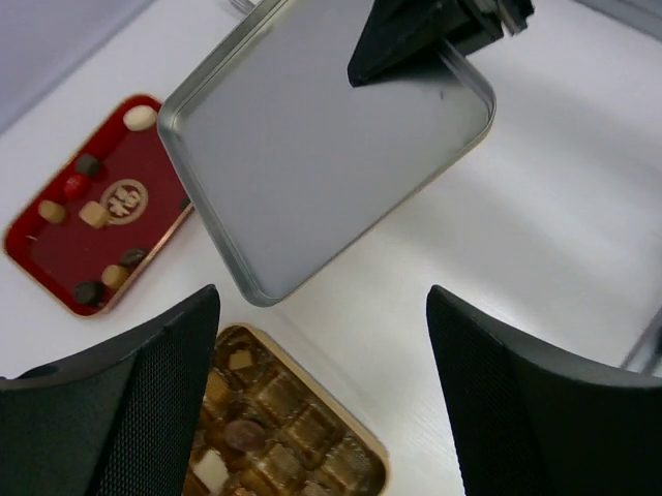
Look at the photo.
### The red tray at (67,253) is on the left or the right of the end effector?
left

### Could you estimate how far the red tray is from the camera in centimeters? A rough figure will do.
roughly 44 centimetres

